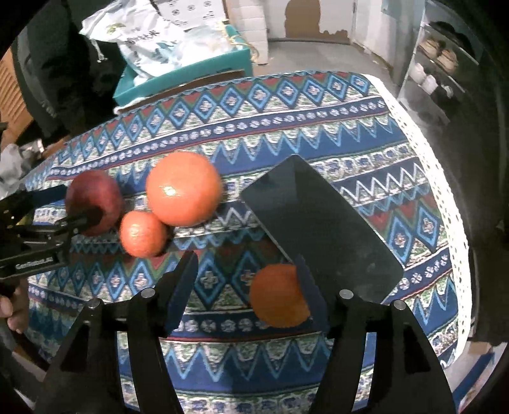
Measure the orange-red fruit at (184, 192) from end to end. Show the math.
Actual span ≈ 6.2 cm
Opposite edges: (184, 151), (184, 226)
Span in the image = 226 - 151 = 75 px
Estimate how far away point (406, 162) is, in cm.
15.3
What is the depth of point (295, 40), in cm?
108.9
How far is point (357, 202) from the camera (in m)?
0.16
